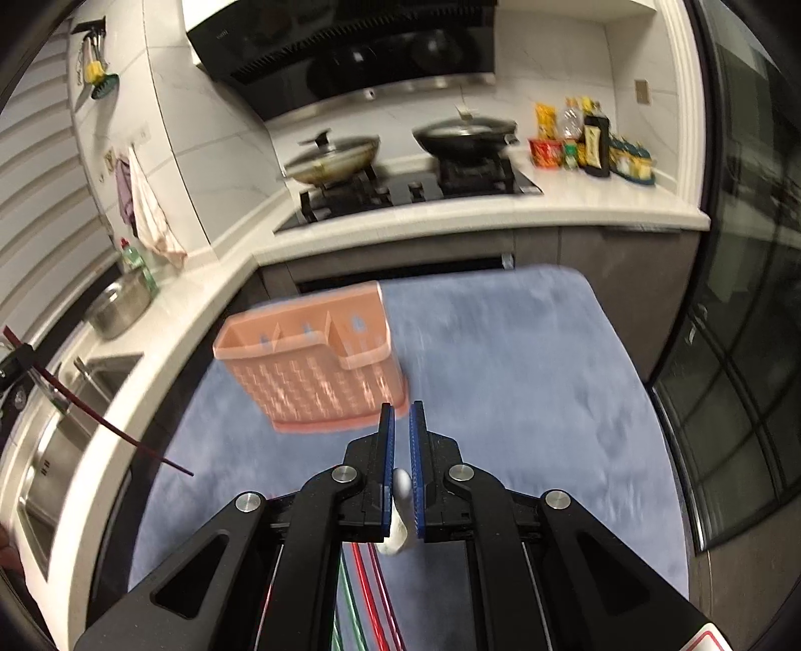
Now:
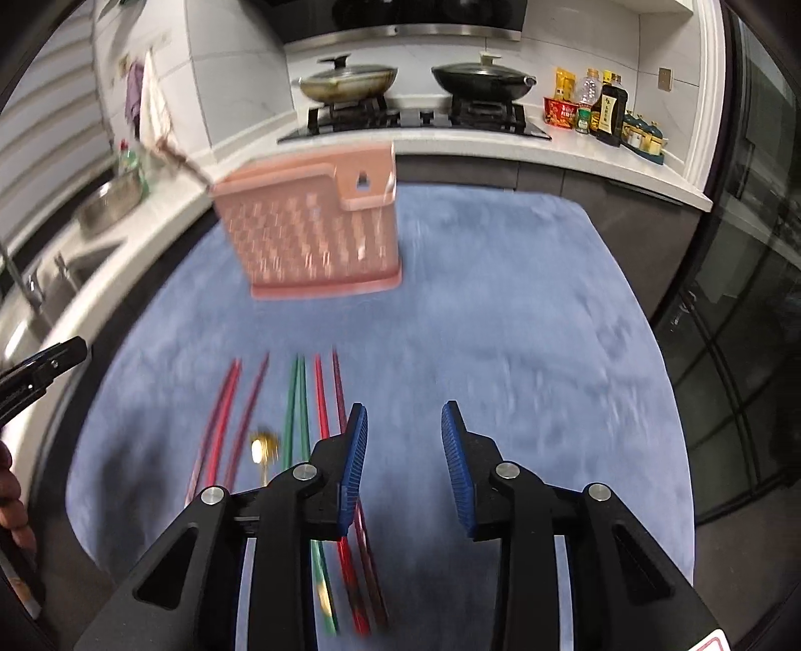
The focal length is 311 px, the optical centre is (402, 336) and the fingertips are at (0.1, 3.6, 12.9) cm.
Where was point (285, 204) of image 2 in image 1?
[287, 365]
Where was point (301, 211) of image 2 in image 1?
[304, 370]
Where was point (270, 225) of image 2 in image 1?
[278, 381]
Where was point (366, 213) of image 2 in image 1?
[365, 368]
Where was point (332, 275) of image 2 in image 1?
[344, 414]
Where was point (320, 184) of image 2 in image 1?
[317, 350]
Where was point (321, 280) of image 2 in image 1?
[335, 418]
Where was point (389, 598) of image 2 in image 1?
out of view
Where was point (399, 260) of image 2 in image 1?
[405, 385]
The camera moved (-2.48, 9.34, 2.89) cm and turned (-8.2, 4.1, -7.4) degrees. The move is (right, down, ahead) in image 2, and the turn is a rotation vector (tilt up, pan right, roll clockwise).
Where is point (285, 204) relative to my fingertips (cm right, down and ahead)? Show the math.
Match in image 1: (287, 365)
Lens distortion: too large to triangulate
Depth ≈ 25.2 cm
Right of the camera ≈ -10.8 cm
Down from the camera ≈ -12.2 cm
From the fingertips = (right, down, depth) - fingertips = (-10.8, -12.2, 25.2) - (0.1, 3.6, 12.9) = (-10.9, -15.8, 12.3) cm
Is that point where the fingertips would close? no
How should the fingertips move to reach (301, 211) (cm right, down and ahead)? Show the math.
Match in image 1: (304, 370)
Lens distortion: too large to triangulate
Depth ≈ 25.9 cm
Right of the camera ≈ -9.3 cm
Down from the camera ≈ -11.6 cm
From the fingertips = (right, down, depth) - fingertips = (-9.3, -11.6, 25.9) - (0.1, 3.6, 12.9) = (-9.4, -15.2, 13.0) cm
Is that point where the fingertips would close? no
